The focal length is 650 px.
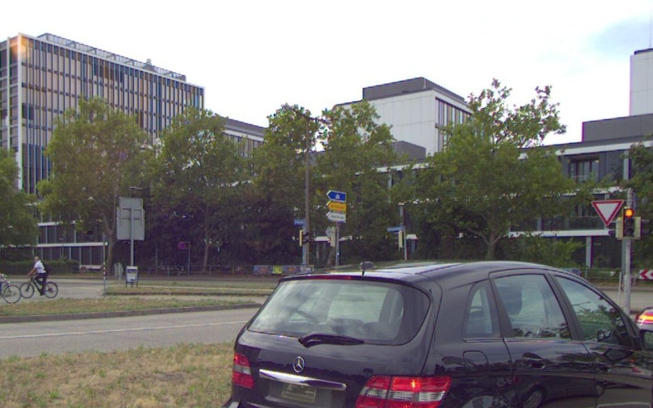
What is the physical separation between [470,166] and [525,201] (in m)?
4.04

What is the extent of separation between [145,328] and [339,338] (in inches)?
373

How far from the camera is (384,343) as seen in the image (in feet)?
11.5

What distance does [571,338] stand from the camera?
4.56m

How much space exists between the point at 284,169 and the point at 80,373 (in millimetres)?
42158

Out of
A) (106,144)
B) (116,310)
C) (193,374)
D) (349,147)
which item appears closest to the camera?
(193,374)

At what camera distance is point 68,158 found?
60.9 metres

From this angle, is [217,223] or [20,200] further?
[20,200]

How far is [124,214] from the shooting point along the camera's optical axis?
3585 centimetres

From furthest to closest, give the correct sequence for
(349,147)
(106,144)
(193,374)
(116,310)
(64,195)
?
1. (106,144)
2. (64,195)
3. (349,147)
4. (116,310)
5. (193,374)

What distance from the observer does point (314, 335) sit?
3765mm

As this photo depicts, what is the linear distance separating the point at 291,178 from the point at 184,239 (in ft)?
42.8

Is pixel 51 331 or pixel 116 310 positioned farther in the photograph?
pixel 116 310

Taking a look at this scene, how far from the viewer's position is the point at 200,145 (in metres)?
53.3

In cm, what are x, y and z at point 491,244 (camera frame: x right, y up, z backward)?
(1116, -279, -4764)

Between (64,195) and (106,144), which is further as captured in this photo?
(106,144)

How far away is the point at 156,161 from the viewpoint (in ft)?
181

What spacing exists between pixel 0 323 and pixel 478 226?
125 ft

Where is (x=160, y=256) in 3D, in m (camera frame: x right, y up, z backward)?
(-16.40, -4.89, -62.27)

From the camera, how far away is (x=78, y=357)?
7.28 m

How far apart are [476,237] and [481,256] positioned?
1.80m

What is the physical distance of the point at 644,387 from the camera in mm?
5421

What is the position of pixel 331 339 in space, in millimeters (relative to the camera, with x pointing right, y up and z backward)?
(22, -730, -3669)
